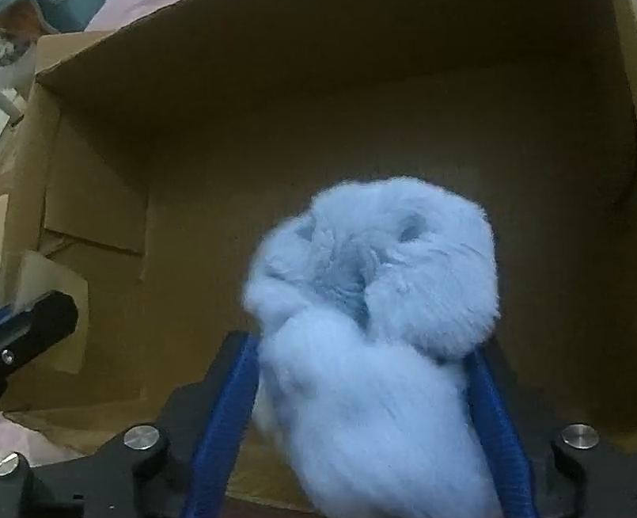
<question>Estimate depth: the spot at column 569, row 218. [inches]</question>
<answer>7.6 in</answer>
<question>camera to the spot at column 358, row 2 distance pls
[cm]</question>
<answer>17.5 cm</answer>
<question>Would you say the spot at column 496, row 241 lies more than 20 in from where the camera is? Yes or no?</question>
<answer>no</answer>
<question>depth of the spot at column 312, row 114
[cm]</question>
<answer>26.0 cm</answer>
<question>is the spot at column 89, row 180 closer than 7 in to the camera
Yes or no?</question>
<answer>no</answer>
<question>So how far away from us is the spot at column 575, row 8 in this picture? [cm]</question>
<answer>15.8 cm</answer>
